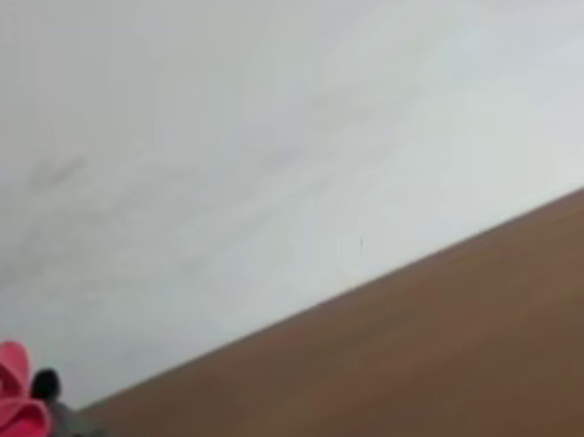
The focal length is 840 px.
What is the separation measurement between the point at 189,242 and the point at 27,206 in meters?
0.116

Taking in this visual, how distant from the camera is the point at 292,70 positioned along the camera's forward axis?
1.966ft

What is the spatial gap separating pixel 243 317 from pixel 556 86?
0.299 meters

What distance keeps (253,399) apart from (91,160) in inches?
7.87

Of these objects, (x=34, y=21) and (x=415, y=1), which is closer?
(x=34, y=21)

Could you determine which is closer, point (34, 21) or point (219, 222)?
point (34, 21)

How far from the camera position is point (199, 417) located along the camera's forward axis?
558 millimetres

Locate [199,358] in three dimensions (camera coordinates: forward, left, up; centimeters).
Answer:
(64.3, 7.1, -10.9)

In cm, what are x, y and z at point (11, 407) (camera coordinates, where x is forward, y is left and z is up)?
(38.4, 12.9, -8.8)

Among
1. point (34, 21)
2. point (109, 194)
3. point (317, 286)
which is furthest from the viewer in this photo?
point (317, 286)

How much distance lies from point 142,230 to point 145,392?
123 millimetres

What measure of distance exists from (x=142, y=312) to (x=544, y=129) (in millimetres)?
338

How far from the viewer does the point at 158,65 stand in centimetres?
58.1

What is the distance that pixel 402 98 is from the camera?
62.1 centimetres

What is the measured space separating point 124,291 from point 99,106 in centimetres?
13.6

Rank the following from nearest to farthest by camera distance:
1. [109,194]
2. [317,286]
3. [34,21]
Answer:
[34,21] → [109,194] → [317,286]

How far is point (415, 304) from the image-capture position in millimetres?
593

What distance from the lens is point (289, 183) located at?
621 mm

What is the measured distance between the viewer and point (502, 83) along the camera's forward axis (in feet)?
2.079

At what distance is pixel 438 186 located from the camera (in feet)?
2.116

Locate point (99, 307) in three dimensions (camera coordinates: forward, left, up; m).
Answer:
(0.618, 0.142, -0.066)

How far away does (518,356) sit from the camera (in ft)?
1.604

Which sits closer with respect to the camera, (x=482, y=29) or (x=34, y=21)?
(x=34, y=21)
